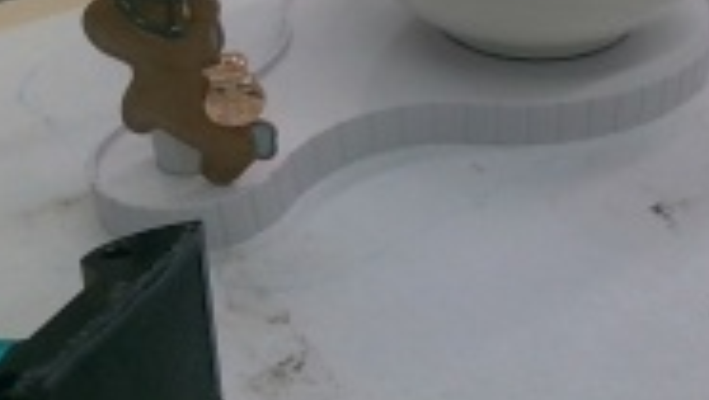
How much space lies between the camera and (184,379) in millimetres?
96

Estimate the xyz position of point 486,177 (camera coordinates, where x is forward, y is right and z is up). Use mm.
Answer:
(259, 42, 7)

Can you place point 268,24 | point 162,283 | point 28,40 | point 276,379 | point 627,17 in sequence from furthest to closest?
1. point 28,40
2. point 268,24
3. point 627,17
4. point 276,379
5. point 162,283

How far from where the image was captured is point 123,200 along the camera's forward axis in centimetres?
23.9

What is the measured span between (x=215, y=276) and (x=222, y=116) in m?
0.04

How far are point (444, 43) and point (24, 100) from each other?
0.15 metres

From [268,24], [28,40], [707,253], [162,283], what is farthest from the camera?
[28,40]

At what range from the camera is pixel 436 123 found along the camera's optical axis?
0.27m

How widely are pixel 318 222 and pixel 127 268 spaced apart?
0.15 metres

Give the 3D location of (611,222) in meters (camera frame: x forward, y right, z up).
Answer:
(0.237, 0.076, -0.007)

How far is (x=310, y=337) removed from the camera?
21.0 cm

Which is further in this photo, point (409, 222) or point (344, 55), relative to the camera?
point (344, 55)

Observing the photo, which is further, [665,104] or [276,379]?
[665,104]

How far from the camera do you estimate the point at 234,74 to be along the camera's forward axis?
0.22 meters

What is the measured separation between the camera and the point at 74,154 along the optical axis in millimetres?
283

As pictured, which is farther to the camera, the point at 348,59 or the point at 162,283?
the point at 348,59

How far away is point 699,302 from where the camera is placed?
8.20 inches

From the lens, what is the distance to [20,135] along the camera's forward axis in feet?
0.97

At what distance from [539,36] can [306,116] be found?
0.08 meters

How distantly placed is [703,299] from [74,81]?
0.770ft

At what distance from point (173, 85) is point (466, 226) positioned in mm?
89

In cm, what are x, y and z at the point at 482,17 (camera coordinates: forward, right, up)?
(26.5, 4.1, 5.8)

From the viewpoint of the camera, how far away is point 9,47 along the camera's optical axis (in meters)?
0.35
